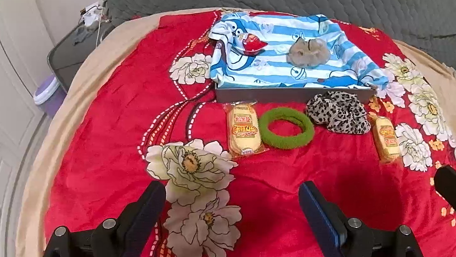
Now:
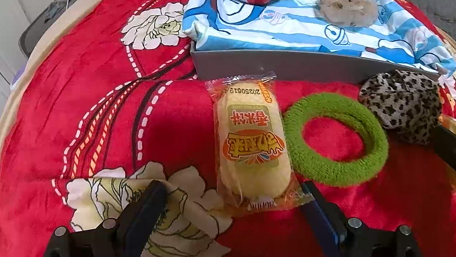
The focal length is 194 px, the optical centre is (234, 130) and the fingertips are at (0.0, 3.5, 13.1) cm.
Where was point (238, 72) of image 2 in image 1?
[238, 99]
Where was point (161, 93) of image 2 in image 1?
[200, 108]
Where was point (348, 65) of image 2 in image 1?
[297, 92]
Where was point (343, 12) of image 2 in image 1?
[303, 57]
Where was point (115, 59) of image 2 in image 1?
[168, 88]
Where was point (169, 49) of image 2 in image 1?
[200, 85]
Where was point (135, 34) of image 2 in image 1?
[178, 73]
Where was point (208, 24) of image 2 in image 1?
[222, 73]
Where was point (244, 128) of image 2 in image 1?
[240, 122]
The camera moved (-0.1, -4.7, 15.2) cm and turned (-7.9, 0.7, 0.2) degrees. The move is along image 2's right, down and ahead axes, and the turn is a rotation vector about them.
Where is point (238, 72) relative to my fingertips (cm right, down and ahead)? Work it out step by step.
Same point in image 1: (238, 99)
Lens distortion: small
Without the rotation = (238, 99) rotated by (7.9, -0.7, -0.2) degrees = (236, 71)
Parallax in x = 236 − 238 = -2 px, too small to triangulate
Depth ≈ 15.0 cm
Right of the camera = (x − centre x) × depth / focal length = (238 − 234) × 15.0 / 194 = 0.3 cm
Down from the camera = (y − centre y) × depth / focal length = (72 − 130) × 15.0 / 194 = -4.5 cm
Offset = (right, down, depth) − fingertips = (0.3, -4.5, 15.0) − (0.0, 3.5, 13.1) = (0.3, -8.0, 1.9) cm
Between the fingers? no
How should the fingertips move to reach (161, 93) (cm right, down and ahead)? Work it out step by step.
Same point in image 1: (200, 108)
Lens distortion: too large to triangulate
Depth ≈ 13.8 cm
Right of the camera ≈ -5.5 cm
Down from the camera ≈ -2.8 cm
Offset = (right, down, depth) − fingertips = (-5.5, -2.8, 13.8) − (0.0, 3.5, 13.1) = (-5.5, -6.3, 0.7) cm
Between the fingers? no
